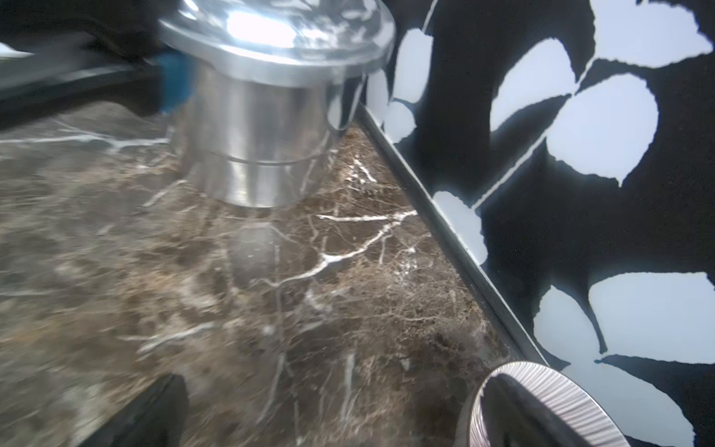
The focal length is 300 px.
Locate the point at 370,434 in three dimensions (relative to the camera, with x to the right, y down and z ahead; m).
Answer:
(0.008, 0.130, 0.209)

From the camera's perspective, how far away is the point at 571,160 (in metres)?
0.27

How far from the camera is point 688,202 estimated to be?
22.7 centimetres

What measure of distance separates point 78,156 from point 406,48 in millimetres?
376

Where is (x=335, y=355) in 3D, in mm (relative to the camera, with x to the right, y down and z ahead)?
(-17, 91, 228)

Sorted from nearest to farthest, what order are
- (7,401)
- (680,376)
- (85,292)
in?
(7,401) < (85,292) < (680,376)

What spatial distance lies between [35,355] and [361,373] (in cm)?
20.3

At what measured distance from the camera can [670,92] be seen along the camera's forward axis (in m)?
0.22

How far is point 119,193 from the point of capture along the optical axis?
0.23 meters

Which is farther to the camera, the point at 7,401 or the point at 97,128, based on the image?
the point at 97,128

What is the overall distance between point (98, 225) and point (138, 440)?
0.21m

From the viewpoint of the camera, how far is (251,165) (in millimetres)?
225

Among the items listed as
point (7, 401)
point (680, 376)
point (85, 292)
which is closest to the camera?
point (7, 401)

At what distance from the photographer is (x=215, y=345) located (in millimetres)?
202

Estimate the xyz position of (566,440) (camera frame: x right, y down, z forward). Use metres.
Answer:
(0.045, 0.044, 0.072)

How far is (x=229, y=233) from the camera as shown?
25.0 cm

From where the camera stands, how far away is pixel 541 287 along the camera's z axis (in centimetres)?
31.8

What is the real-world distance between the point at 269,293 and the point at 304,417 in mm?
83

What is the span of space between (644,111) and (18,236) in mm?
448

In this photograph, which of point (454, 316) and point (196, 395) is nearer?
point (196, 395)

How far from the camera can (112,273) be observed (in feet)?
0.66

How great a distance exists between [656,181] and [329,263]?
24.7 centimetres
